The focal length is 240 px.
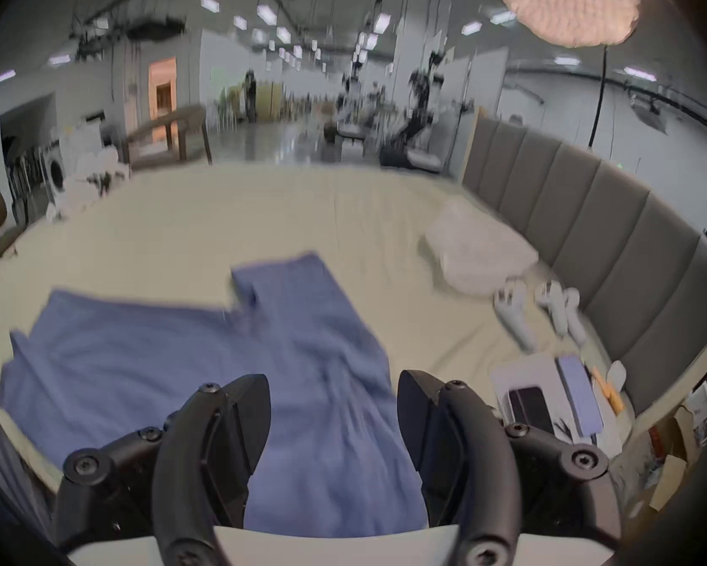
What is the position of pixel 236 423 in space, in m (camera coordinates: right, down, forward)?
(-0.042, 0.053, 0.073)

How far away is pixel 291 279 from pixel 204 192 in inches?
20.17

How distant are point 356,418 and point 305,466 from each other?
0.256ft

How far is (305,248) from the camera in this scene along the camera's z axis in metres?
0.470

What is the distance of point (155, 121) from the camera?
1.107 m

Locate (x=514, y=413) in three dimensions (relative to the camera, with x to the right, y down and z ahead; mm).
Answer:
(218, 178, 251)

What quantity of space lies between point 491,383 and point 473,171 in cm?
93.5

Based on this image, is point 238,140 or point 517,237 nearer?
point 517,237

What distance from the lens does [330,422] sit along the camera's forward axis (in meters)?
0.239

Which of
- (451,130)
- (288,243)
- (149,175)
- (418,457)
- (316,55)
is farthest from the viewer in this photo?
(316,55)

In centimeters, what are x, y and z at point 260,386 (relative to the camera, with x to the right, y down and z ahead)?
(-4.3, 4.9, 10.1)

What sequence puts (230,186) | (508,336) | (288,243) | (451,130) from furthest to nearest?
1. (451,130)
2. (230,186)
3. (288,243)
4. (508,336)

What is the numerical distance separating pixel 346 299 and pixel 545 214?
64.4 centimetres

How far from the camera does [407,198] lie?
76.0 centimetres

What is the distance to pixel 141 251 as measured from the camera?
1.258ft

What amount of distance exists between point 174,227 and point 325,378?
50.3 cm

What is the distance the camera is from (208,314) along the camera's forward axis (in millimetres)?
314

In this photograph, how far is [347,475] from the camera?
19.4 cm

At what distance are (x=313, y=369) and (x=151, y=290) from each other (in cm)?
31.1

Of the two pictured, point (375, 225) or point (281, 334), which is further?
point (375, 225)

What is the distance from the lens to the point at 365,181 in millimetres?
839

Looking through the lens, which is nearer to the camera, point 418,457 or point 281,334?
point 418,457

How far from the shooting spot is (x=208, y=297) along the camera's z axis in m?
0.338
